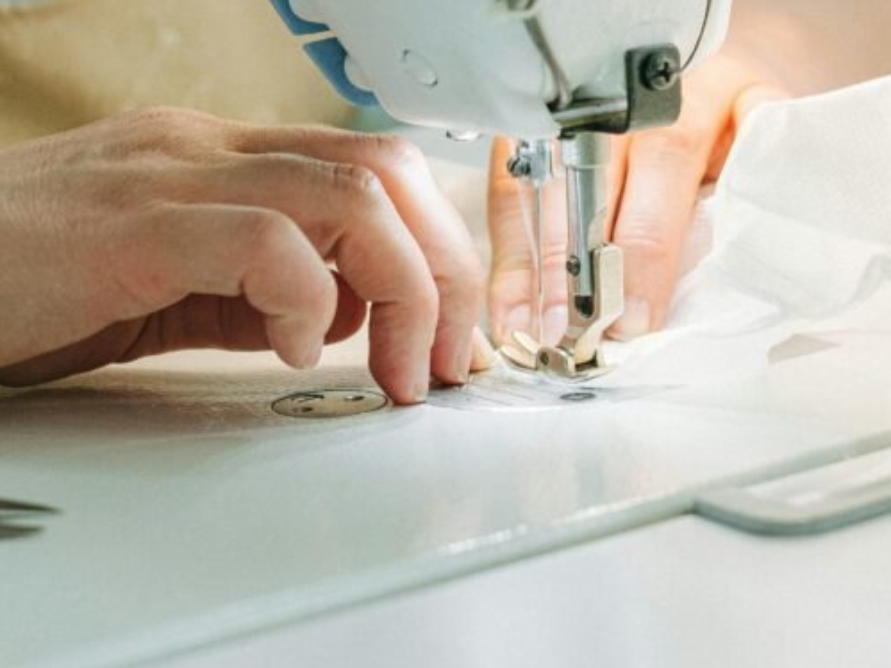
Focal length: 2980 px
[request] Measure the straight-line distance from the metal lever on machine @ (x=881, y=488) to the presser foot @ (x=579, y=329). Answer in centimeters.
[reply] Approximately 9.6 centimeters
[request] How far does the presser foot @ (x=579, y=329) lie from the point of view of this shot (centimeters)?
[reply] Approximately 62.9 centimeters
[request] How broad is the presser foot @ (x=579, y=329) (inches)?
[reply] Approximately 0.5 inches
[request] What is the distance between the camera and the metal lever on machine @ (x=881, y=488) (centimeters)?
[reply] Approximately 55.3 centimeters
